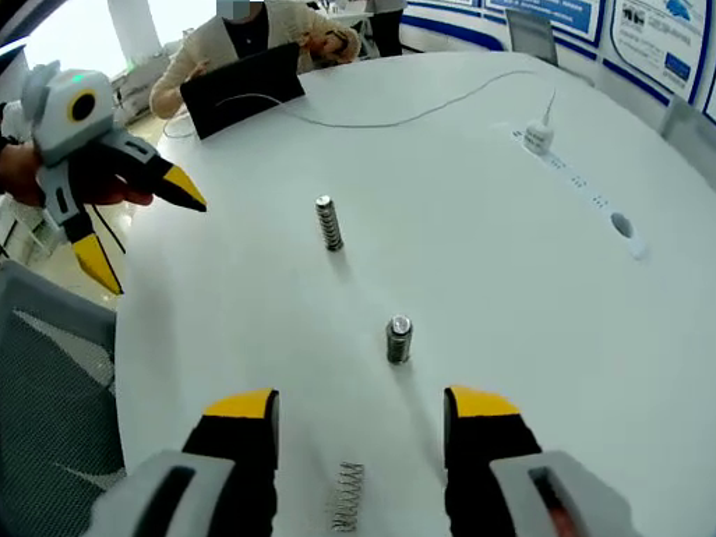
Estimate the depth separation of pixel (271, 258) relative to pixel (310, 406). 8.1 cm
Estimate the depth separation of pixel (324, 98) relative to pixel (342, 161). 13.4 cm
Estimate the depth separation of pixel (433, 9) relative to pixel (532, 391). 200.7 cm
Length of the straight line joining pixel (324, 98) and pixel (433, 9)? 314.0 cm
How far away from the viewer does pixel (166, 43) sit? 252.3 cm
How far from pixel (310, 406) is pixel (532, 391)? 16.5 cm
If you stretched a string from pixel (342, 161) straight to pixel (166, 43), how long would it be? 454.1 cm
